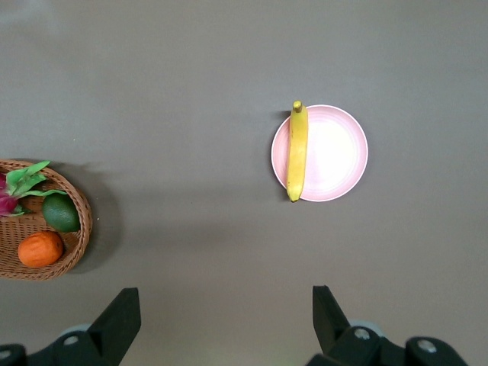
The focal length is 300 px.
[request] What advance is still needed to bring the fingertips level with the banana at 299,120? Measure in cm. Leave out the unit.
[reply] 40
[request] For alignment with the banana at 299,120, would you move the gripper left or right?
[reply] right
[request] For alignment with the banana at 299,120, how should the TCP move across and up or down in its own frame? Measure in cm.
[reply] right by 11, up by 13
